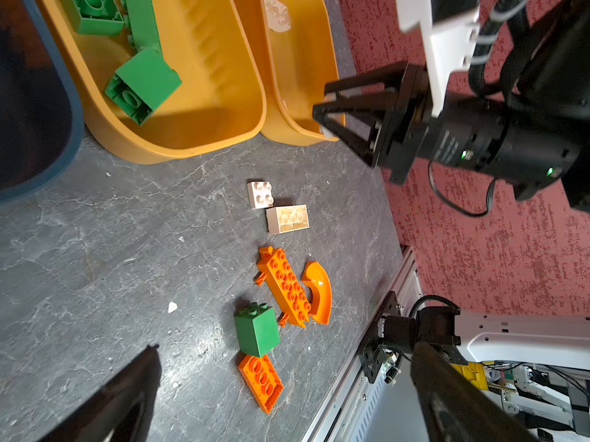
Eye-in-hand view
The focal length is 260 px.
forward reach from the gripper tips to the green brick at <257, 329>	12.4 cm
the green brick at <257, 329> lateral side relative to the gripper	left
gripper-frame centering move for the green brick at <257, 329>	3.0 cm left and 13.3 cm down
